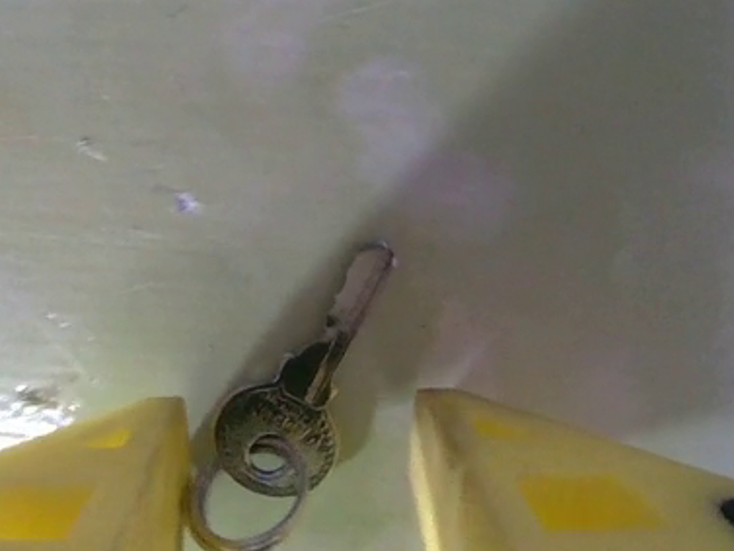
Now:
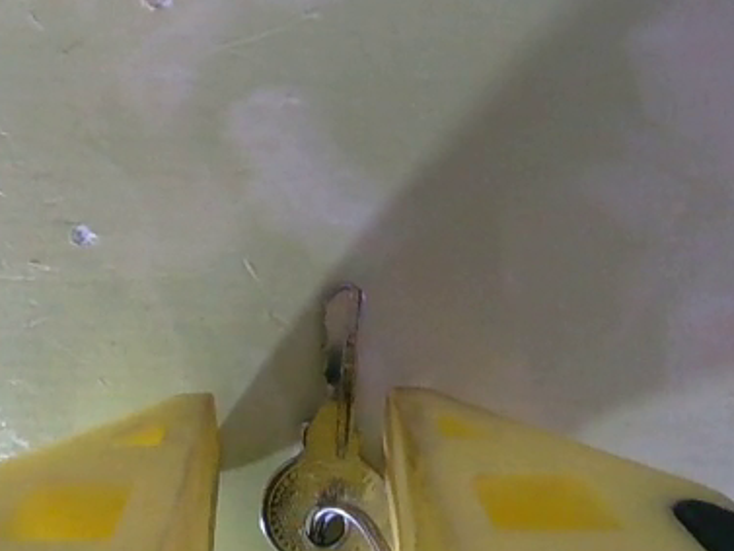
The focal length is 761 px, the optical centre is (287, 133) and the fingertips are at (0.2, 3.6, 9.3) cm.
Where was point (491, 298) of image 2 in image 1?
[600, 287]
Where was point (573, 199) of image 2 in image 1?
[693, 186]
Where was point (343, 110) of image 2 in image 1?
[456, 85]
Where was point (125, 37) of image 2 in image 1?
[233, 3]
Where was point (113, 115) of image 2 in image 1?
[219, 83]
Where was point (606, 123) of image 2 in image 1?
[733, 107]
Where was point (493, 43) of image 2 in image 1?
[616, 20]
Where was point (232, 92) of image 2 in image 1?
[341, 63]
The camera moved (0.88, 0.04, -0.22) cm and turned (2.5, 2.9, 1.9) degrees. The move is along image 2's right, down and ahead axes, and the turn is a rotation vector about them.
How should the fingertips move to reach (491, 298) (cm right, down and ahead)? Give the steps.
Same point in image 1: (600, 287)
Lens distortion: small
Without the rotation = (600, 287) rotated by (-2.5, -2.9, -1.9) degrees = (564, 309)
Disparity in x = 564 - 491 = 73 px
Pixels from centre = 564 - 287 = 277 px
Depth = (focal length * move right - pixels from centre * move ahead) / disparity = (761 * 0.88 - 277 * (-0.22)) / 73 = (669.68 - (-60.94)) / 73 = 730.62 / 73 = 10.0 cm
Right of the camera = (x - centre x) * depth / focal length = (491 - 287) * 10.0 / 761 = 2.7 cm
Down from the camera = (y - centre y) * depth / focal length = (298 - 133) * 10.0 / 761 = 2.2 cm
Offset = (right, down, depth) - fingertips = (2.7, 2.2, 10.0) - (0.2, 3.6, 9.3) = (2.5, -1.4, 0.7) cm
Between the fingers? maybe
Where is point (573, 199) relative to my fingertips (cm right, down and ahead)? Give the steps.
Same point in image 1: (693, 186)
Lens distortion: small
Without the rotation = (693, 186) rotated by (-2.5, -2.9, -1.9) degrees = (648, 205)
Disparity in x = 648 - 573 = 75 px
Pixels from centre = 648 - 287 = 361 px
Depth = (focal length * move right - pixels from centre * move ahead) / disparity = (761 * 0.88 - 361 * (-0.22)) / 75 = (669.68 - (-79.42)) / 75 = 749.1 / 75 = 10.0 cm
Right of the camera = (x - centre x) * depth / focal length = (573 - 287) * 10.0 / 761 = 3.8 cm
Down from the camera = (y - centre y) * depth / focal length = (199 - 133) * 10.0 / 761 = 0.9 cm
Offset = (right, down, depth) - fingertips = (3.8, 0.9, 10.0) - (0.2, 3.6, 9.3) = (3.6, -2.7, 0.7) cm
Between the fingers? no
